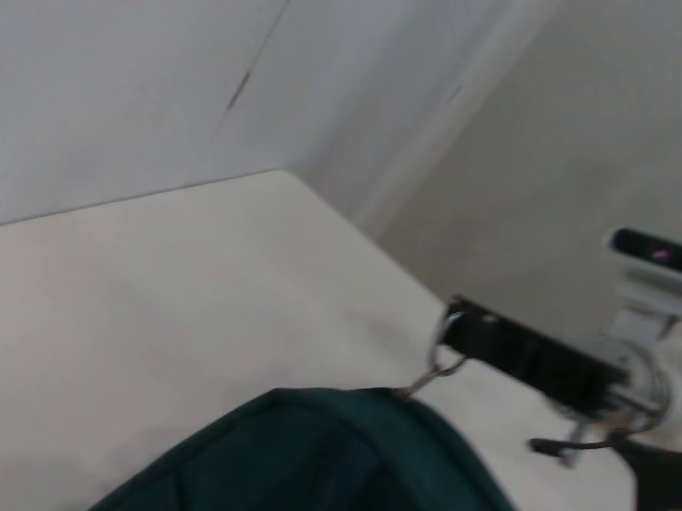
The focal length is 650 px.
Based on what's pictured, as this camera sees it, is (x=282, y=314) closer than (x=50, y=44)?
No

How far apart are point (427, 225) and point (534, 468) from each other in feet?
4.050

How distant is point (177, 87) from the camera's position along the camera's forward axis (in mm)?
549

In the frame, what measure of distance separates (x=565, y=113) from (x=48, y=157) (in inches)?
56.65

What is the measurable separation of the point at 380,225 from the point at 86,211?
4.190 ft

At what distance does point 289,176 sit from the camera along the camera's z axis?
87.6 centimetres

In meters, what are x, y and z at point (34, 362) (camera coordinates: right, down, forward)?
(-0.197, 0.068, 0.431)

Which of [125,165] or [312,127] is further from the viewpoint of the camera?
[312,127]

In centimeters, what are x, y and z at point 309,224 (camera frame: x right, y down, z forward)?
(-3.1, -4.3, 80.6)

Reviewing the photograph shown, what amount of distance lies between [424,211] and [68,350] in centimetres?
148.8

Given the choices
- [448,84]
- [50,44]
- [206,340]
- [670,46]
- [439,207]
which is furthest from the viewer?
[439,207]

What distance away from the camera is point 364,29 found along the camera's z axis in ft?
2.473

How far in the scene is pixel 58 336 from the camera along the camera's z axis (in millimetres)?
457

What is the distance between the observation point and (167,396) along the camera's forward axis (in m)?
0.473

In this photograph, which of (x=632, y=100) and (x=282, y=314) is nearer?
(x=282, y=314)

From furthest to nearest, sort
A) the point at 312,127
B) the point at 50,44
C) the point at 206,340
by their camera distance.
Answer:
the point at 312,127
the point at 206,340
the point at 50,44

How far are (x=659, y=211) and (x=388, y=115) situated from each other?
94.1 cm

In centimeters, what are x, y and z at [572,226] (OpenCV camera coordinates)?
(63.5, -8.7, 174.2)

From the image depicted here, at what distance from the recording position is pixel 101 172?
21.89 inches

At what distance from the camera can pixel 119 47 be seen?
460 mm

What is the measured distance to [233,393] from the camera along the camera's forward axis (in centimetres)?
51.3

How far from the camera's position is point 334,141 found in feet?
3.128

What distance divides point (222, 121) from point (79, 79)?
0.686ft
